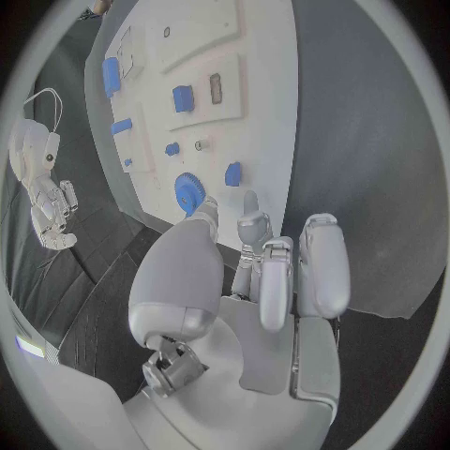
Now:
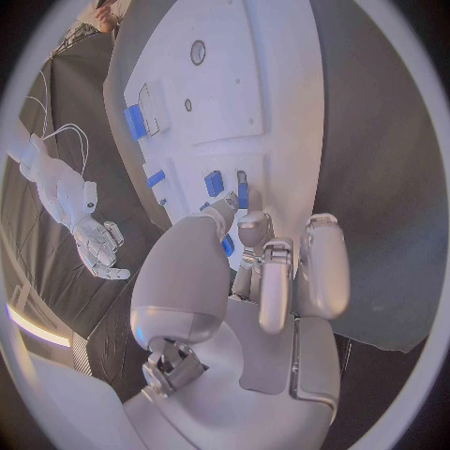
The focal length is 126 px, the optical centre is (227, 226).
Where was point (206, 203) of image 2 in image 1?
[173, 143]
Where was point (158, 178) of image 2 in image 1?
[124, 126]
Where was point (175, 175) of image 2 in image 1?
[143, 122]
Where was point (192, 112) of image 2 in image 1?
[169, 38]
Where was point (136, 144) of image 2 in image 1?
[107, 104]
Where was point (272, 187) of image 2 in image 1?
[247, 91]
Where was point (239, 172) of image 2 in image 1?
[211, 80]
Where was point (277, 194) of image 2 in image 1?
[253, 98]
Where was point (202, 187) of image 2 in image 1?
[170, 122]
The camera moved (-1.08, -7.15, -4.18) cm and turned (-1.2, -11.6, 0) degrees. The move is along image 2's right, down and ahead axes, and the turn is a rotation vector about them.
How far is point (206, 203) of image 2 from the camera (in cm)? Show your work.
In image 1: (173, 143)
Lens distortion: too large to triangulate
Depth ≈ 21.5 cm
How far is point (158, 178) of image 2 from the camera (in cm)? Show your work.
In image 1: (124, 126)
Lens distortion: too large to triangulate
Depth ≈ 22.8 cm
